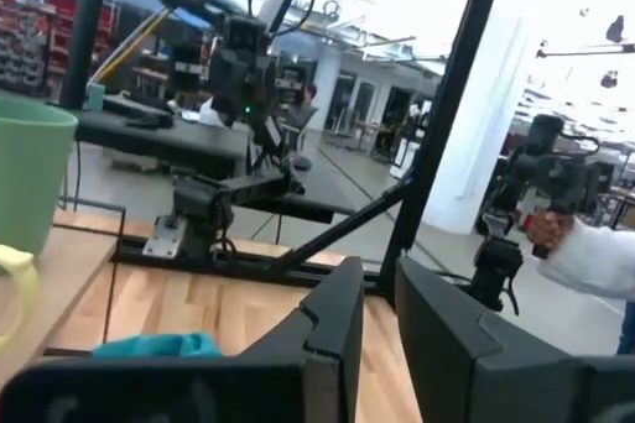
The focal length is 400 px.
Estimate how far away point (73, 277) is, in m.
0.323
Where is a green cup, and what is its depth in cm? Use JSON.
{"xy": [9, 134], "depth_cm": 26.9}
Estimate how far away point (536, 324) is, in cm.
291.6
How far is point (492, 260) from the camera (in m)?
0.846
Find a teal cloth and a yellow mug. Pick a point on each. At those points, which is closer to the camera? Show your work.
Teal cloth: pixel (193, 344), depth ~ 43.0 cm
Yellow mug: pixel (22, 273), depth ~ 20.0 cm
Comparison: 20.0 < 43.0
Closer to the camera: yellow mug
